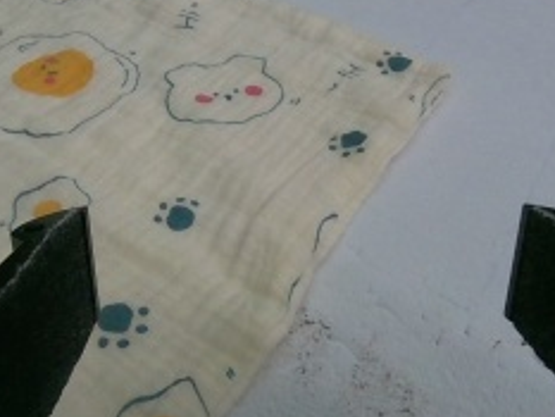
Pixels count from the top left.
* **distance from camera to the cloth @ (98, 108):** 22 centimeters
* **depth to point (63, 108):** 22 centimeters
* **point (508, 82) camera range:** 25 centimeters
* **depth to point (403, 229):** 19 centimeters
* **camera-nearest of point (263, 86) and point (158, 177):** point (158, 177)
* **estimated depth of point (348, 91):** 24 centimeters
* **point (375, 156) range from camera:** 21 centimeters
